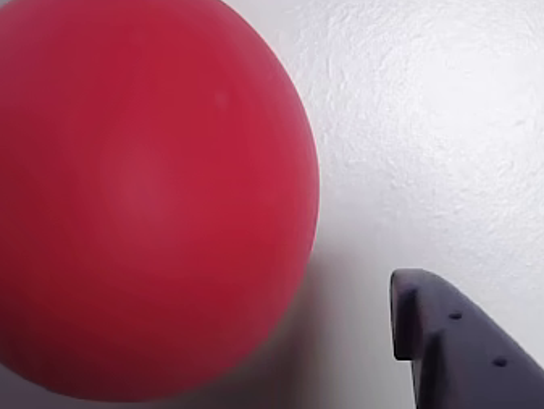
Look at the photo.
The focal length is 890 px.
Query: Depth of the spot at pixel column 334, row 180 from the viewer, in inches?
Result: 6.2in
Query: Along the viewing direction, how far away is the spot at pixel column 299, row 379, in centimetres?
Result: 15.8cm
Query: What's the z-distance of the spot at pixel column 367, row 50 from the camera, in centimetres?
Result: 15.6cm
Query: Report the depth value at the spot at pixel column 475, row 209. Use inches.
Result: 6.2in
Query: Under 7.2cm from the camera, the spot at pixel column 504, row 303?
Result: no
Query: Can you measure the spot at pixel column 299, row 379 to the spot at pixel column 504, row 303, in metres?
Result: 0.040m
